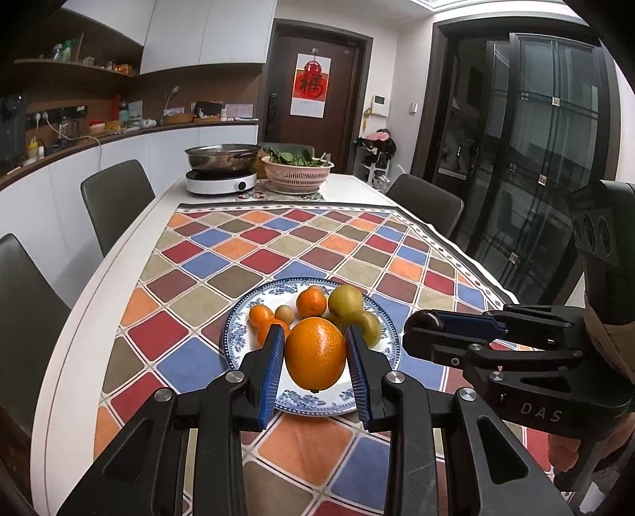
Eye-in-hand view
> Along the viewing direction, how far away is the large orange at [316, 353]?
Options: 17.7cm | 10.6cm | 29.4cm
10.6cm
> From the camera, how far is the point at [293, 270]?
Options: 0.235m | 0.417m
0.417m
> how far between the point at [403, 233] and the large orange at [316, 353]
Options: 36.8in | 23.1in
23.1in
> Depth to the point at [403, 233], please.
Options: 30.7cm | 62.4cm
62.4cm
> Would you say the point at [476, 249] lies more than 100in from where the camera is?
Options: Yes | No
No
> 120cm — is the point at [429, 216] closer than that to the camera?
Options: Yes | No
Yes
